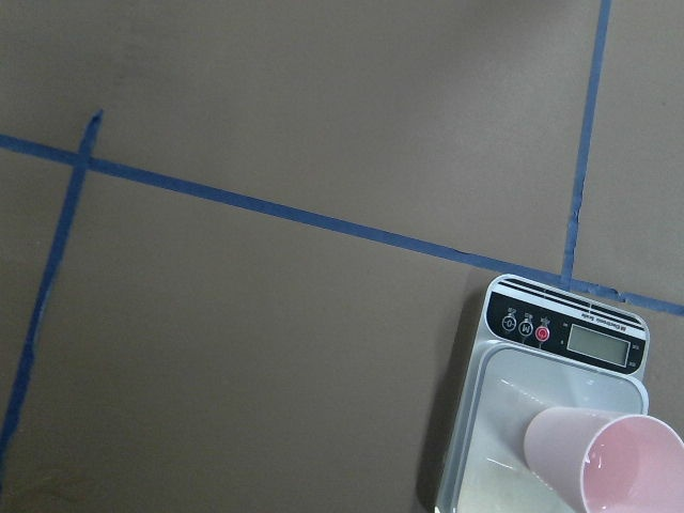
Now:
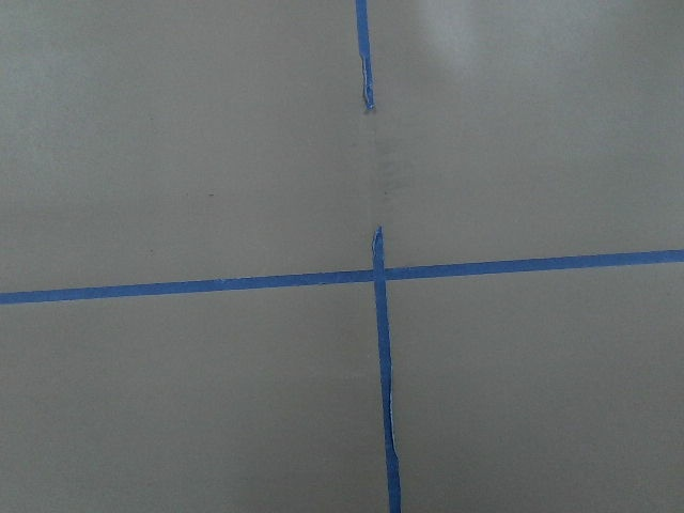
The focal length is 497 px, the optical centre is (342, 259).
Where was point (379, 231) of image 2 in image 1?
[99, 115]
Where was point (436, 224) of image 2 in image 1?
[164, 129]
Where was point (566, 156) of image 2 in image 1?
[323, 106]
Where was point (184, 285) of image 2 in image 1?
out of view
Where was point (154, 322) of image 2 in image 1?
out of view
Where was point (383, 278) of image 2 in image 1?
[84, 166]
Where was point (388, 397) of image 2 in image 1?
[45, 291]
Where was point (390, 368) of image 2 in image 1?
[58, 262]
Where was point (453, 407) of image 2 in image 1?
[113, 321]
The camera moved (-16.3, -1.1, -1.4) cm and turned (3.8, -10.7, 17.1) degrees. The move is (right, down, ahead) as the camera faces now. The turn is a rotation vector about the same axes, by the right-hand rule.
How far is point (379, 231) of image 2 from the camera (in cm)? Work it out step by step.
In image 1: (99, 115)
Lens distortion: small
With the camera's turn undone = (99, 115) rotated by (-3.8, 10.7, -17.1) degrees = (183, 217)
Disparity in x = 183 − 379 = -196 px
Pixels from centre = 183 − 342 = -159 px
Depth = (focal length × move right − pixels from centre × move ahead) ÷ disparity = (497 × (-16.3) − (-159) × (-1.4)) ÷ (-196) = (-8101.1 − 222.6) ÷ (-196) = -8323.7 ÷ (-196) = 42.5 cm
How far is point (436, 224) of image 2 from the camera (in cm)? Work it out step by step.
In image 1: (164, 129)
Lens distortion: small
With the camera's turn undone = (164, 129) rotated by (-3.8, 10.7, -17.1) degrees = (240, 210)
Disparity in x = 240 − 436 = -196 px
Pixels from centre = 240 − 342 = -102 px
Depth = (focal length × move right − pixels from centre × move ahead) ÷ disparity = (497 × (-16.3) − (-102) × (-1.4)) ÷ (-196) = (-8101.1 − 142.8) ÷ (-196) = -8243.9 ÷ (-196) = 42.1 cm
